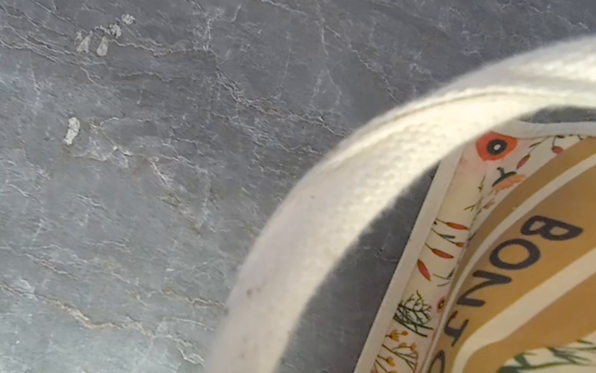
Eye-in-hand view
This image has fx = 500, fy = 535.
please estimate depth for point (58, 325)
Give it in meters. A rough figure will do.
Roughly 0.26 m.
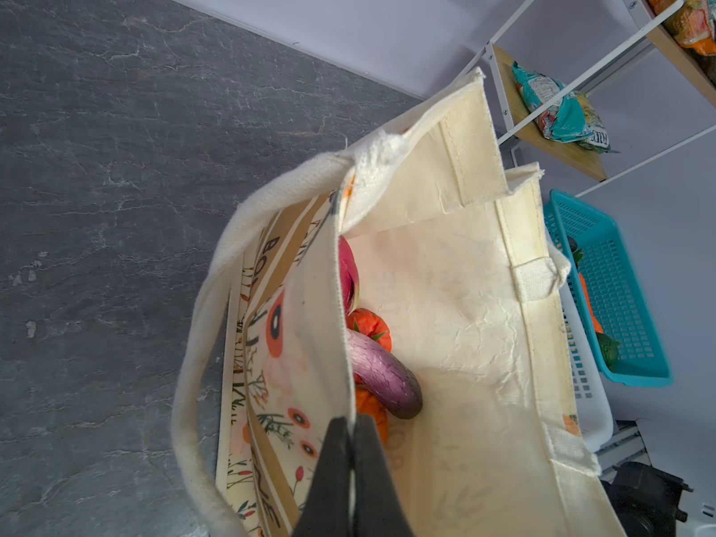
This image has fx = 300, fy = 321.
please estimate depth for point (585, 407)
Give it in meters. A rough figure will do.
Roughly 0.48 m.
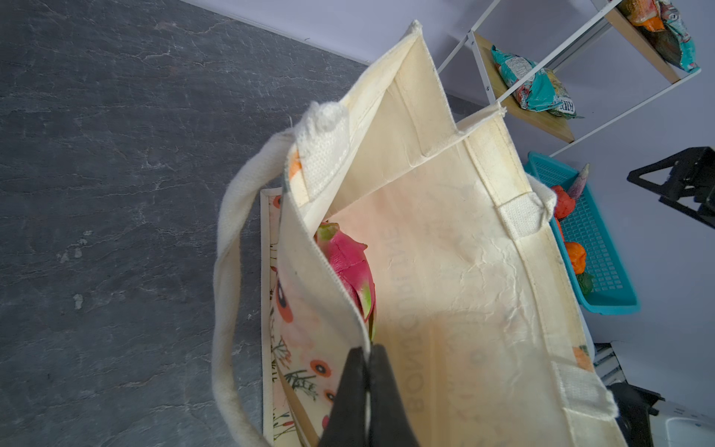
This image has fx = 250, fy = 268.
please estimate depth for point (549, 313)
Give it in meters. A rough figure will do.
Roughly 0.23 m.
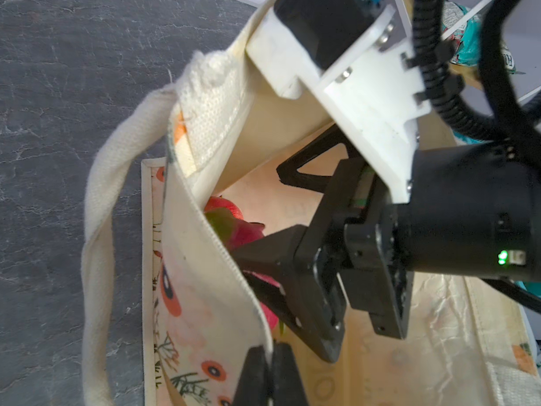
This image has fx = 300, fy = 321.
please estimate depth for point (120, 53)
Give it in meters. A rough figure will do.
Roughly 0.41 m.
